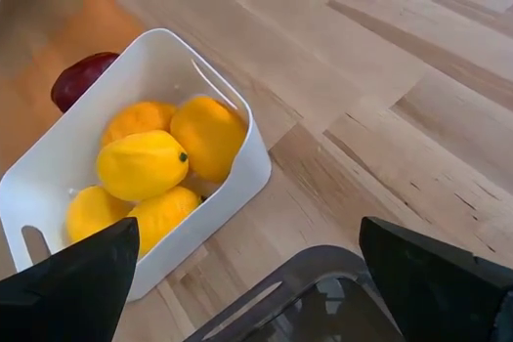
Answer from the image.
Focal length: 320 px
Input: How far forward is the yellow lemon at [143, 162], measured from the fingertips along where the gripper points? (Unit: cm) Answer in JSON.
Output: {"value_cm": 10.3}
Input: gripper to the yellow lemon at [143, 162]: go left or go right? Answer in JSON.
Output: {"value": "left"}
